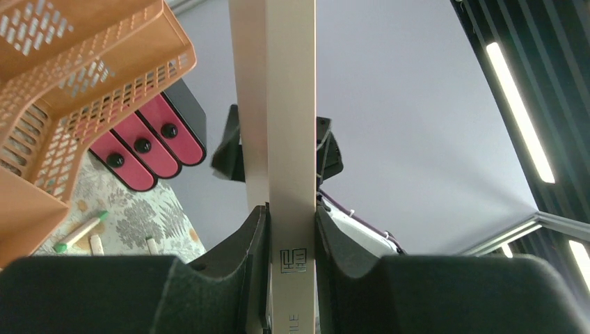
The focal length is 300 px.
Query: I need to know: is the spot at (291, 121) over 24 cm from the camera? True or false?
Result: false
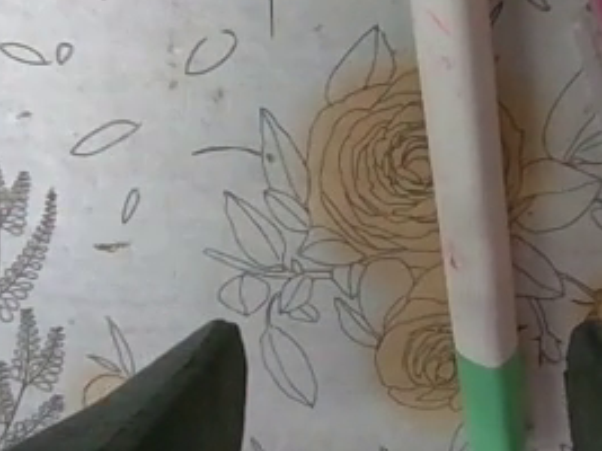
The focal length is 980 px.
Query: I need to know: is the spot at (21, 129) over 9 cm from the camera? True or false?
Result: true
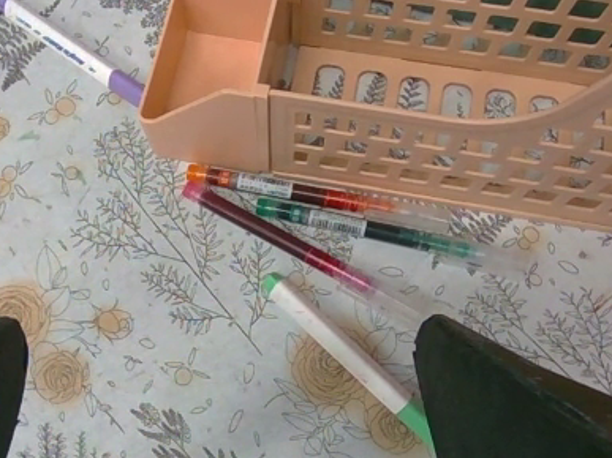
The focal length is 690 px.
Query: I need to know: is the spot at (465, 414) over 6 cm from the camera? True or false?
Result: true
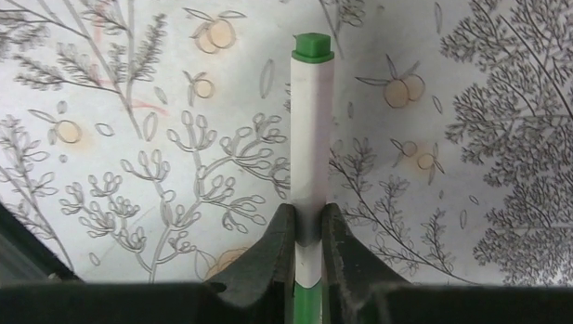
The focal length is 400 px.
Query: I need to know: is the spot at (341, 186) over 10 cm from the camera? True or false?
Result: true
